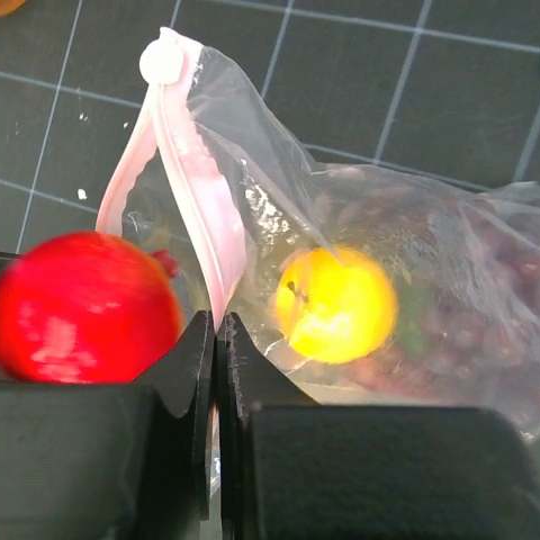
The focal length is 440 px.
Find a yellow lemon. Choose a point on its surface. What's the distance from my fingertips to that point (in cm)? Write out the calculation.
Where the fingertips would meet: at (216, 322), depth ~ 14.9 cm
Yellow lemon: at (336, 304), depth ~ 28.9 cm
Ahead = object depth - fingertip depth = 28.9 - 14.9 = 14.0 cm
Right of the fingertips ~ 7.6 cm
Down from the fingertips ~ 0.5 cm
Distance = sqrt(ahead**2 + right**2 + down**2) = sqrt(14.0**2 + 7.6**2 + 0.5**2) = 15.9 cm
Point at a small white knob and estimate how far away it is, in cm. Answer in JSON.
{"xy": [161, 59], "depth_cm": 15.7}
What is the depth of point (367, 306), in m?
0.291
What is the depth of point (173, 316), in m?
0.176
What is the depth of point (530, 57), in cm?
32.8
